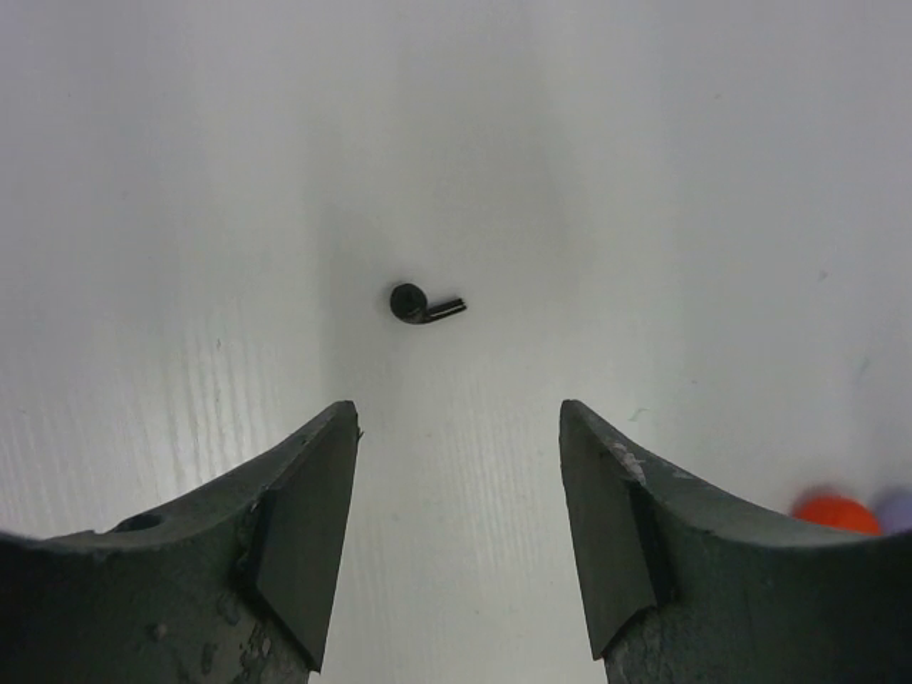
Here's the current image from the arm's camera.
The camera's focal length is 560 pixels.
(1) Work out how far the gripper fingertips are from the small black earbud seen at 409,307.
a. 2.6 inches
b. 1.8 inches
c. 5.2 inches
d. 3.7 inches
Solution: d. 3.7 inches
